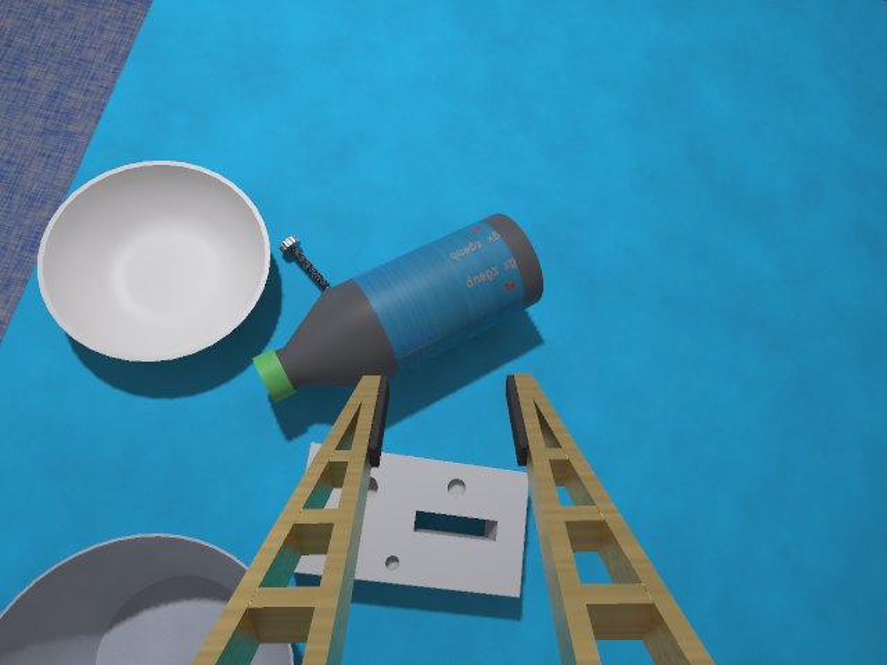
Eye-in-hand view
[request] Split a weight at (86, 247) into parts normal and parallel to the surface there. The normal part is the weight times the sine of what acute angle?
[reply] Approximately 45°.
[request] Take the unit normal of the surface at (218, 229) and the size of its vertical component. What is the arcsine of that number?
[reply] Approximately 57°.
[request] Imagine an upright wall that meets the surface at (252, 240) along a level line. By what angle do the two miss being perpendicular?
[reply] Approximately 53°.
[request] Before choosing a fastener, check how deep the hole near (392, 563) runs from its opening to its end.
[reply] Approximately 7mm.
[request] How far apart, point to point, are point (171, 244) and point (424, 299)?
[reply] Approximately 185mm.
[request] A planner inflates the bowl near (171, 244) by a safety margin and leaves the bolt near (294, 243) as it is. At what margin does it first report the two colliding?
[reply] Approximately 16mm.
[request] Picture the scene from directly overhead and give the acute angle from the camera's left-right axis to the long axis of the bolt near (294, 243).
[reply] Approximately 47°.
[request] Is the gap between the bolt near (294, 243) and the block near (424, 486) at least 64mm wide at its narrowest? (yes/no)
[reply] Yes.
